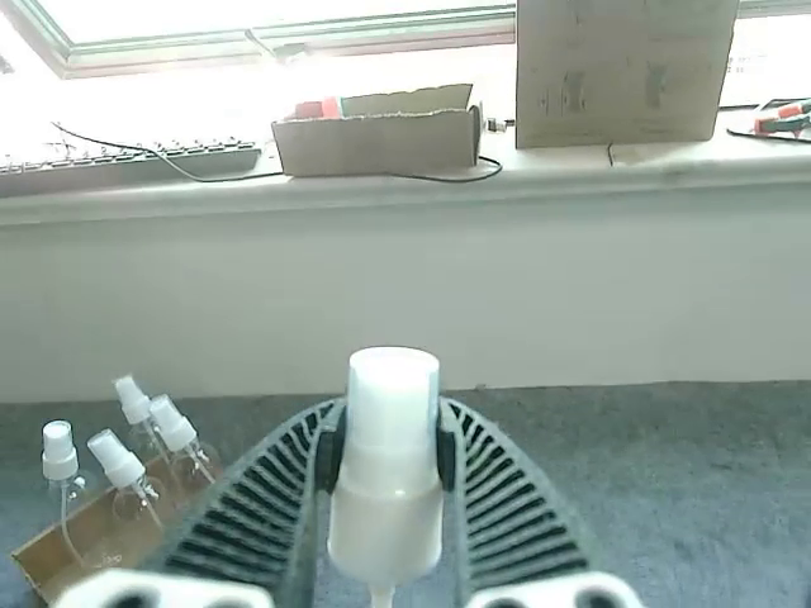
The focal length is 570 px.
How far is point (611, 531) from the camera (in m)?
0.470
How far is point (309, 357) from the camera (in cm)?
65.1
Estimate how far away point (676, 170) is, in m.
0.486
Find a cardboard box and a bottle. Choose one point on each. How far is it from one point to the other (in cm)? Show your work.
Cardboard box: at (421, 132), depth ≈ 47.5 cm
Bottle: at (142, 500), depth ≈ 42.6 cm
Difference in the image plane ≈ 35.5 cm
Depth difference = 47.5 − 42.6 = 4.9 cm
Straight-line distance = √(difference in the image plane² + depth difference²) = √(35.5² + 4.9²) = 35.8 cm
